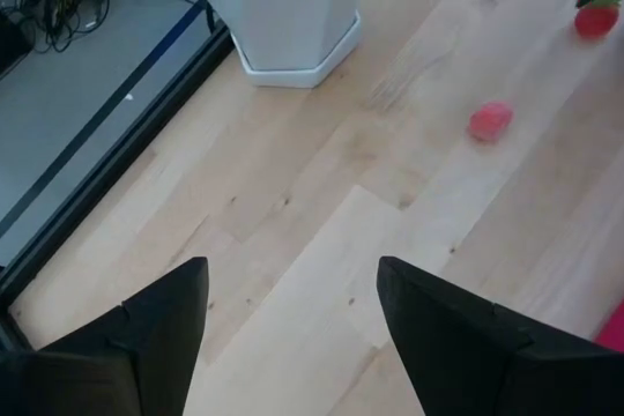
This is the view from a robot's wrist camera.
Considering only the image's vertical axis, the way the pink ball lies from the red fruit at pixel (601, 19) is down.
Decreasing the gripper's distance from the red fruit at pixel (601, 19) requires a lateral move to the right.
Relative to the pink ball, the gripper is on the left.
